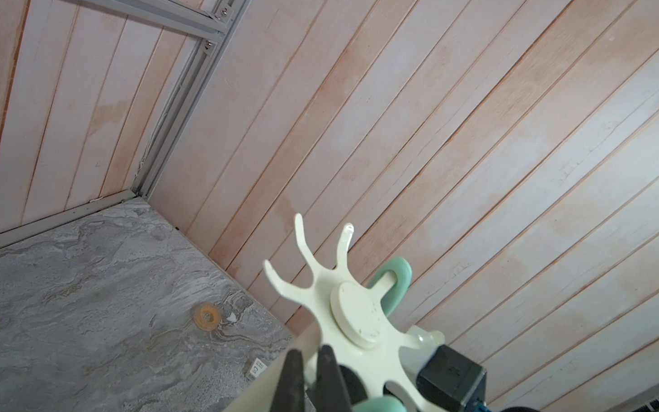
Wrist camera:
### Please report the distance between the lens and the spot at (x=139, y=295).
About 491 millimetres.

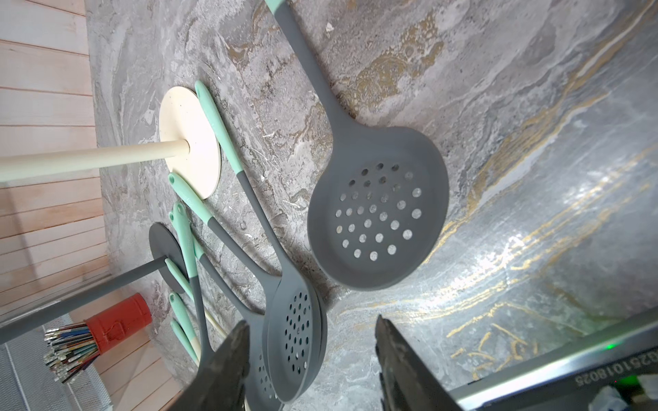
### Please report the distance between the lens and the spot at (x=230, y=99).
About 251 millimetres.

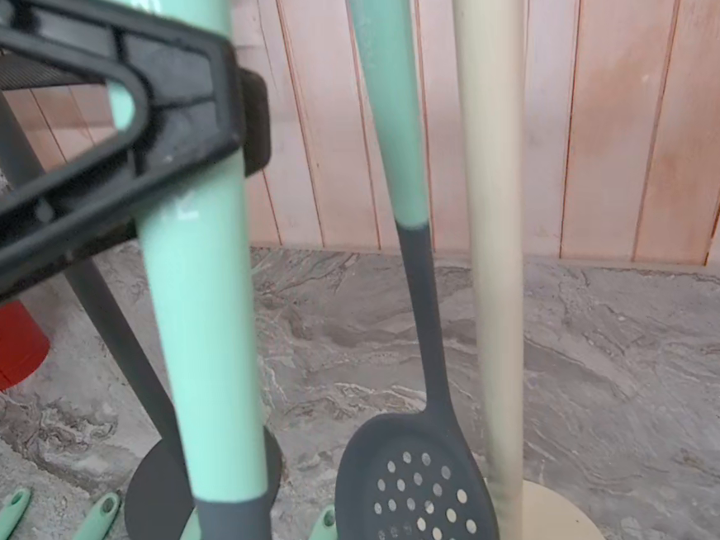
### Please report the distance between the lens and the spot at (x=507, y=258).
About 202 millimetres.

